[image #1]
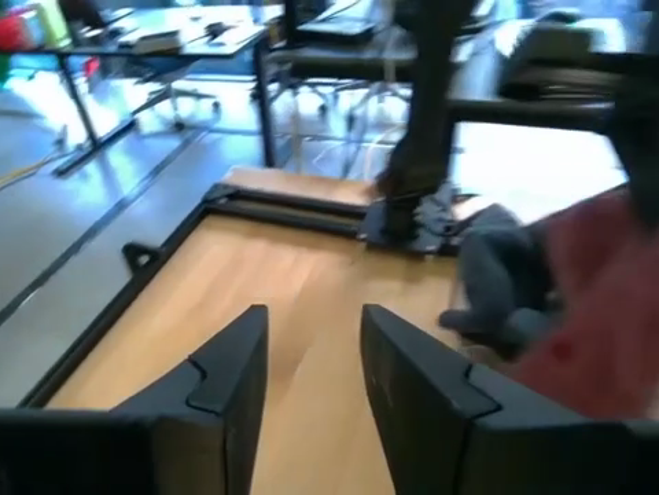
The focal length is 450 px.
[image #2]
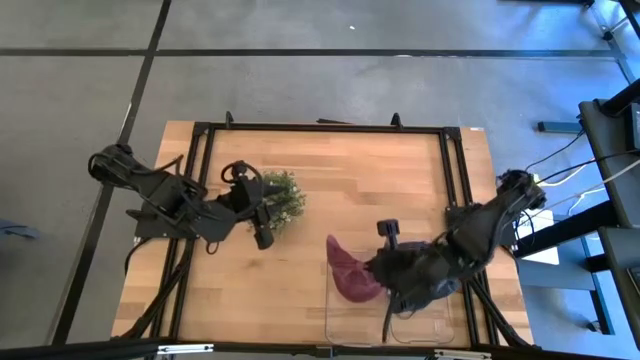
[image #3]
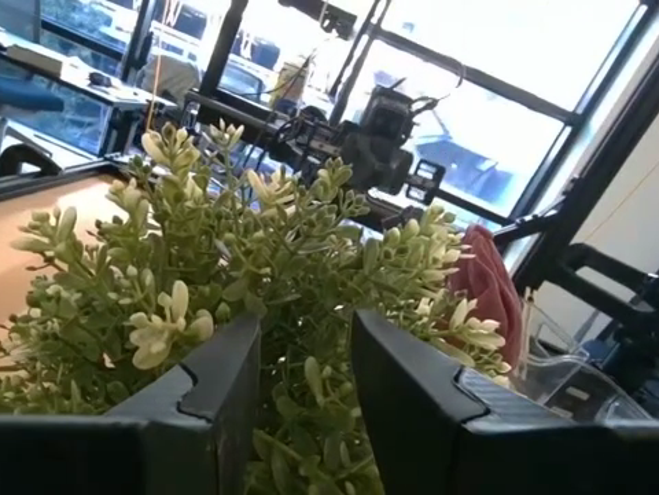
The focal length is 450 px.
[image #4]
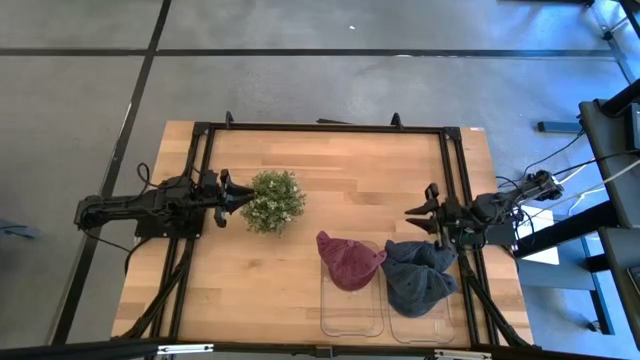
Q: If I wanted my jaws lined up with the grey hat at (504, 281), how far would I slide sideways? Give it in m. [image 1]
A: It's 0.221 metres to the right.
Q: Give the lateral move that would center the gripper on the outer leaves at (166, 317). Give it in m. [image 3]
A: About 0.038 metres to the left.
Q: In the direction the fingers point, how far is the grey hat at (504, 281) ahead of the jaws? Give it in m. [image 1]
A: About 0.303 metres.
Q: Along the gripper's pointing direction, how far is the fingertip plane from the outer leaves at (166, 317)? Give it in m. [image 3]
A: The outer leaves at (166, 317): 0.011 metres.
